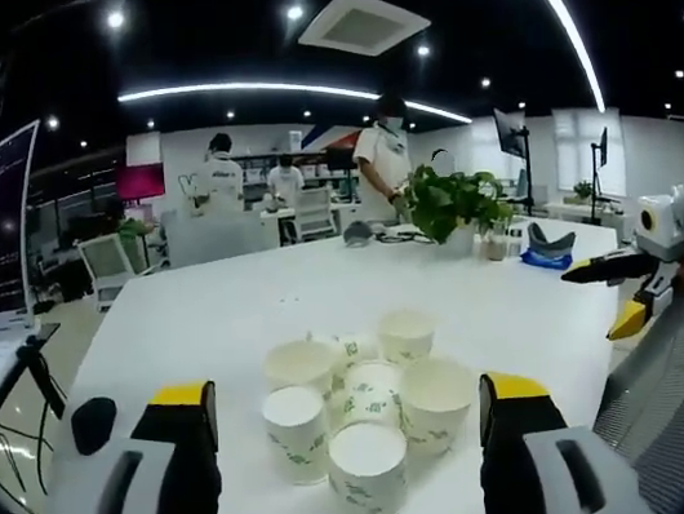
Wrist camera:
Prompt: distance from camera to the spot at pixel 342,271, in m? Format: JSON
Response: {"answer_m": 0.801}

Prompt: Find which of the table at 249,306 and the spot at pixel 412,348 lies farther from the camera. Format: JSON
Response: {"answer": "table at 249,306"}

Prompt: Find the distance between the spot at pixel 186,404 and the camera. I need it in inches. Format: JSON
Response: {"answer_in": 3.0}

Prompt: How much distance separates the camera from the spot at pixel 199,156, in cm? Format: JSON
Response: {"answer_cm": 427.3}

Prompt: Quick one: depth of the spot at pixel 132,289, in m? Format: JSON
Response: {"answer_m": 0.736}

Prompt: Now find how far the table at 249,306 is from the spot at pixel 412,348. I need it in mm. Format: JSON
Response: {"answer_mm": 424}

